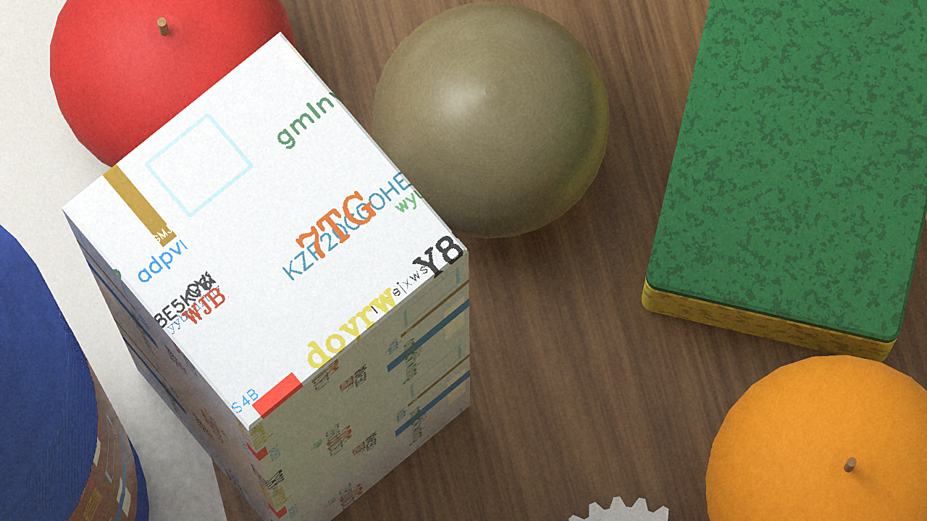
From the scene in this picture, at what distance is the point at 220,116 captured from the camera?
0.925 metres

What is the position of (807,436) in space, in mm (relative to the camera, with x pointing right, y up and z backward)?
(92, -47, -1059)

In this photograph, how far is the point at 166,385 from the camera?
106.2 cm

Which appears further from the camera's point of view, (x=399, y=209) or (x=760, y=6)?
(x=760, y=6)

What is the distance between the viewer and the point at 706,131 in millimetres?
1104

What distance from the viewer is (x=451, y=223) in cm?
109.8

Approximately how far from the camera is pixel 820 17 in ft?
3.644

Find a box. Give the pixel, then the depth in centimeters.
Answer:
(282,288), 91.6 centimeters

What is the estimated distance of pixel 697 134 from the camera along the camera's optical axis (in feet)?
3.621

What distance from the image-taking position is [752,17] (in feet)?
3.644

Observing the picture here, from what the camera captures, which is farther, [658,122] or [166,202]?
[658,122]

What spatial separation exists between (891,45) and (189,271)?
0.895 ft

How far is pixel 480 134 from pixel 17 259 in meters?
0.215

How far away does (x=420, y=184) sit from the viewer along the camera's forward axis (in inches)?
42.91

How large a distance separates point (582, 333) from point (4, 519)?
27.3 cm

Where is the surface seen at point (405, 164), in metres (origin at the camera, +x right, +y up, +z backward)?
(-0.016, 0.026, -1.090)

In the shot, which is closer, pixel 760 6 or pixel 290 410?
pixel 290 410

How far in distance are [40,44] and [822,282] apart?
239 mm
